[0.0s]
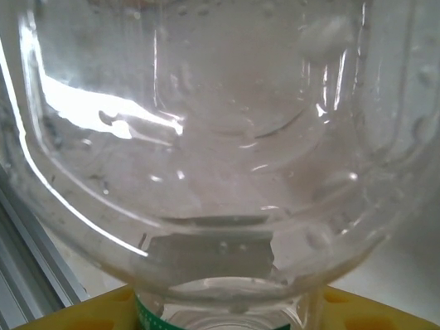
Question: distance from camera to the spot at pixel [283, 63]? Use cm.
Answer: 19.9 cm

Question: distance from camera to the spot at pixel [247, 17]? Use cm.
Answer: 21.4 cm

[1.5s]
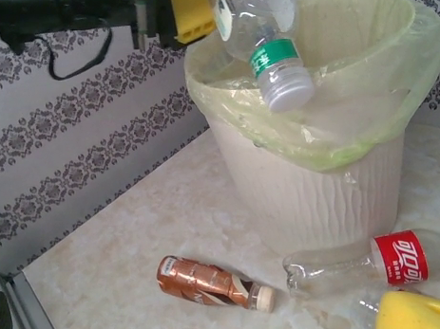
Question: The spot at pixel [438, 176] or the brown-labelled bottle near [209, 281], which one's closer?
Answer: the brown-labelled bottle near [209, 281]

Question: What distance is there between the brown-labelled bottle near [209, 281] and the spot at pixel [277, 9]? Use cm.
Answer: 35.0 cm

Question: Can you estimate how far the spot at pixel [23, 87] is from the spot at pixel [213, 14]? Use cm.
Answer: 49.8 cm

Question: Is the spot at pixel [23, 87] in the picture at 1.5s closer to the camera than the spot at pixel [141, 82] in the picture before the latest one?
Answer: no

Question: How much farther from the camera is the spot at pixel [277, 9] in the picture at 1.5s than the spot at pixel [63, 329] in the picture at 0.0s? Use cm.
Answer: 25.6 cm

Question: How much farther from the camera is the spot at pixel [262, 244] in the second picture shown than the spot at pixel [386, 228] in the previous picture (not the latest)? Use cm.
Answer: 43.8 cm

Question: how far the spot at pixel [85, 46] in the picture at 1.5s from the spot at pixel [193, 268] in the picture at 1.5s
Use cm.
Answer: 49.8 cm

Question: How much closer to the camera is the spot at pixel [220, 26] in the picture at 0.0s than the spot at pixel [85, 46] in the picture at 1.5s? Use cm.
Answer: 51.1 cm

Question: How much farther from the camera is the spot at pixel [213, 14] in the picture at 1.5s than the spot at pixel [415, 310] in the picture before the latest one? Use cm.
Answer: 18.8 cm

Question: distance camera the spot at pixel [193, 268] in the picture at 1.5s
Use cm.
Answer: 51.8 cm

